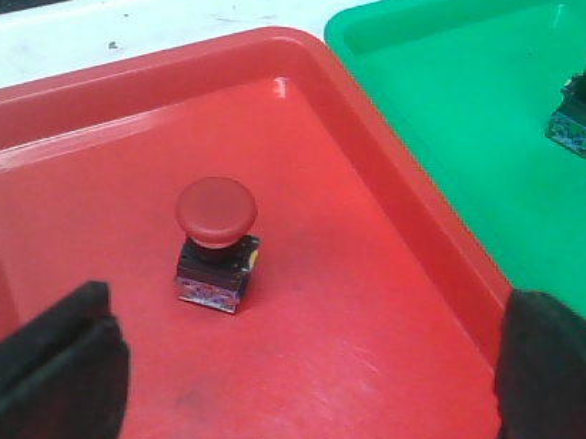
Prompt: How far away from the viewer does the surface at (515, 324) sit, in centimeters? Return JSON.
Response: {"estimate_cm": 10.4}

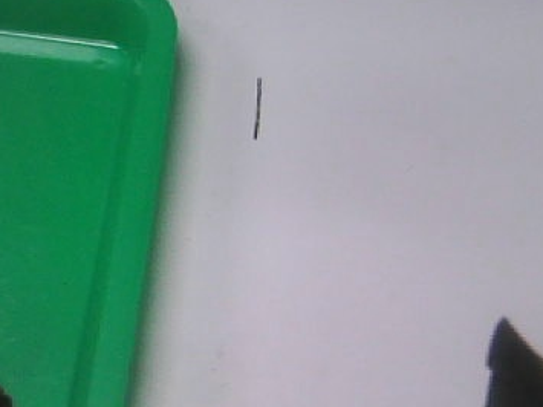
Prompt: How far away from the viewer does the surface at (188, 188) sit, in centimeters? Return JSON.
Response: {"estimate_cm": 35.2}

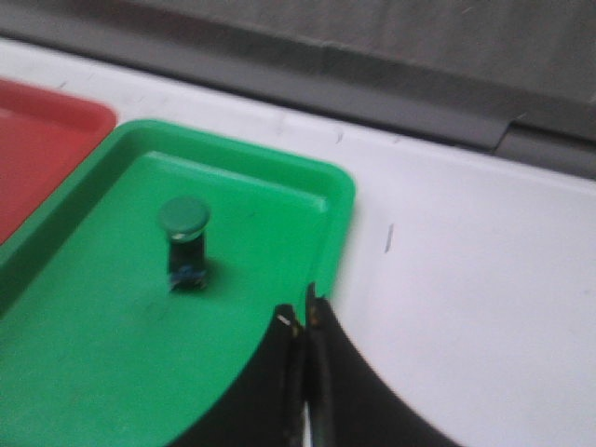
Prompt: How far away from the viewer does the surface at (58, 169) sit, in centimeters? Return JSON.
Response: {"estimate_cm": 43.0}

